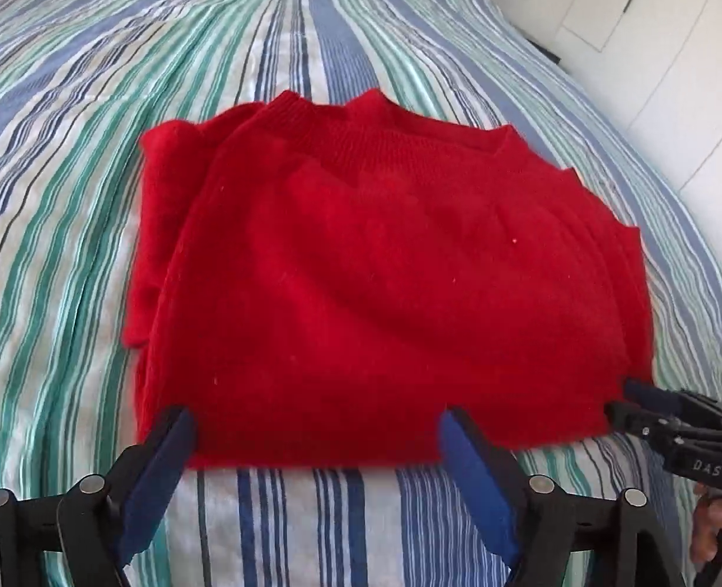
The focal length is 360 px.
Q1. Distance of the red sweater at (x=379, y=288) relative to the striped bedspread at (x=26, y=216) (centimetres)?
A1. 19.5 cm

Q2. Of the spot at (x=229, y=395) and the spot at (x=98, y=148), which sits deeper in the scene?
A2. The spot at (x=98, y=148)

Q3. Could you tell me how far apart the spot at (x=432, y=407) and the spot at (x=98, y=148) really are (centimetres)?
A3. 24.0 cm

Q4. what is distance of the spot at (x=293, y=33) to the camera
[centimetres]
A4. 34.7 cm

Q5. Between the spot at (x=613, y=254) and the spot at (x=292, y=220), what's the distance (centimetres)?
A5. 28.2 cm

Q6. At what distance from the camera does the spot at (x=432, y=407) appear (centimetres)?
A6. 14.0 cm

